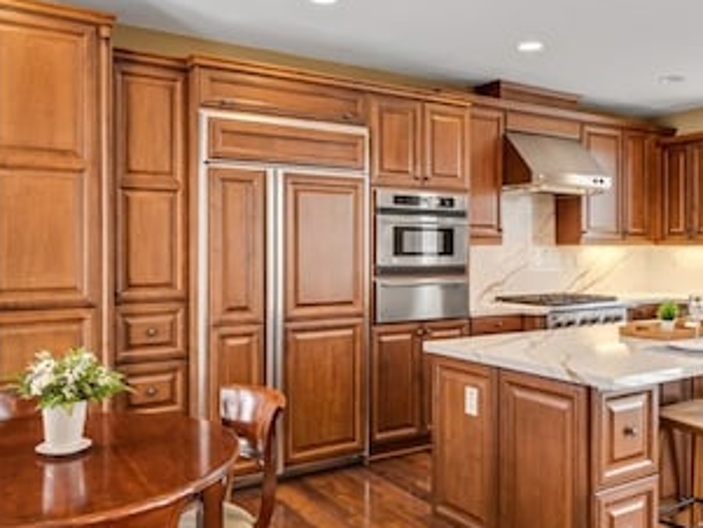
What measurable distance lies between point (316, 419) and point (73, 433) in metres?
2.30

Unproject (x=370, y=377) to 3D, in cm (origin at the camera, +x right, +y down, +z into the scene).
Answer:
(13, 73, 446)

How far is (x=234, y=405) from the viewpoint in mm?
2579

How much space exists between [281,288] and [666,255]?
13.8 feet

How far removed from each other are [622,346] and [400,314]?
1760mm

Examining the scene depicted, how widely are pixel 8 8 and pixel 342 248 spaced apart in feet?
7.04

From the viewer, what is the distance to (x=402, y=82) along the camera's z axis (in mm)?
5235

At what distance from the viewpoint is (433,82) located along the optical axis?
211 inches

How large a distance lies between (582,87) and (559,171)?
34.4 inches

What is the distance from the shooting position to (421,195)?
4722 mm

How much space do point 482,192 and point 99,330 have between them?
2.92 m

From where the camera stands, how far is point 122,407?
3676 mm

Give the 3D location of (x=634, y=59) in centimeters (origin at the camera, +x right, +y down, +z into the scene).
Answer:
(195, -140, 466)

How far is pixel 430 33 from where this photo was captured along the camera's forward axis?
4.20m

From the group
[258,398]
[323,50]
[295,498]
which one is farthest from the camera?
[323,50]

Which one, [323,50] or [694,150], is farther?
[694,150]

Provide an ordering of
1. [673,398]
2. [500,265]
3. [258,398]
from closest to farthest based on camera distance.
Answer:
1. [258,398]
2. [673,398]
3. [500,265]

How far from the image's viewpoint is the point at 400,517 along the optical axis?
11.6 feet

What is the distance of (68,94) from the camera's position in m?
3.32

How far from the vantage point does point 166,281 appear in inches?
153

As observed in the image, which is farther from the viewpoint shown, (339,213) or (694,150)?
(694,150)

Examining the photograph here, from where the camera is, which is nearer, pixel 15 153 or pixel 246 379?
pixel 15 153

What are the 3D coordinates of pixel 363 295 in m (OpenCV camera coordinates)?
(0.08, 0.20, 4.42)
